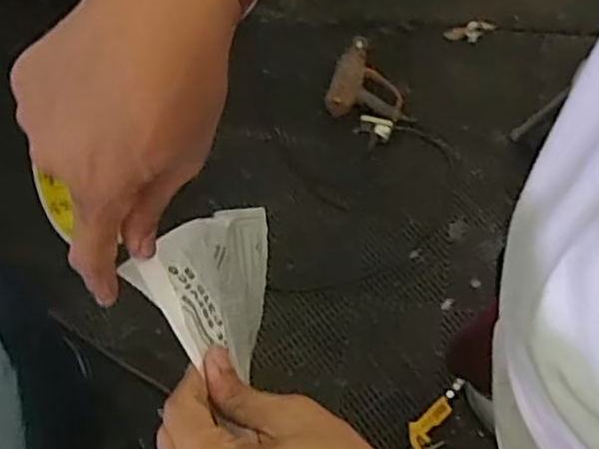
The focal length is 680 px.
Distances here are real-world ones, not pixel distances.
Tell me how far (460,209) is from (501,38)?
54.5 cm

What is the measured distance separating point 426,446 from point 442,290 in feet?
1.148

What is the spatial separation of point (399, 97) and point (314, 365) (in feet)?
2.381

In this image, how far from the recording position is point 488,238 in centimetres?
154.5

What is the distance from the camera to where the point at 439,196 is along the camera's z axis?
5.284 feet

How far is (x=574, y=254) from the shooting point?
1.199 feet

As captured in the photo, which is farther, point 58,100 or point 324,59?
point 324,59

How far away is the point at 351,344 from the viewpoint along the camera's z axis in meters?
1.482

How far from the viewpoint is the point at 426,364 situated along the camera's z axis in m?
1.453

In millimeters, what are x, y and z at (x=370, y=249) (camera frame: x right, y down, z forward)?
(165, 59, 1560)

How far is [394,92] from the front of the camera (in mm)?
1743

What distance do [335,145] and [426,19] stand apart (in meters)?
0.557

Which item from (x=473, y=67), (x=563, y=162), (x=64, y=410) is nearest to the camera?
(x=563, y=162)

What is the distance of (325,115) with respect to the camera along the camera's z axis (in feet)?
5.657

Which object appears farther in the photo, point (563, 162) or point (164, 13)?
point (563, 162)

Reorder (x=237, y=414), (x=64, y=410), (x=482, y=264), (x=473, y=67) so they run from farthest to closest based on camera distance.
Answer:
(x=473, y=67)
(x=482, y=264)
(x=64, y=410)
(x=237, y=414)

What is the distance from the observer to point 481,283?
4.963 feet

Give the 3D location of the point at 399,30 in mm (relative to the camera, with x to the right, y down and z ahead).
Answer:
(271, -522, 1847)

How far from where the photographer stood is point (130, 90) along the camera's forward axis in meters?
0.287

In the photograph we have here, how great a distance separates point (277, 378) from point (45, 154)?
3.879 ft

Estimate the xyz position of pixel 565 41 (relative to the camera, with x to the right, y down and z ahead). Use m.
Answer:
(0.693, -0.476, 1.772)

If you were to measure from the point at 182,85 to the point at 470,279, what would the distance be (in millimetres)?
1317

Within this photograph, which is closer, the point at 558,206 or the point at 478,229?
the point at 558,206
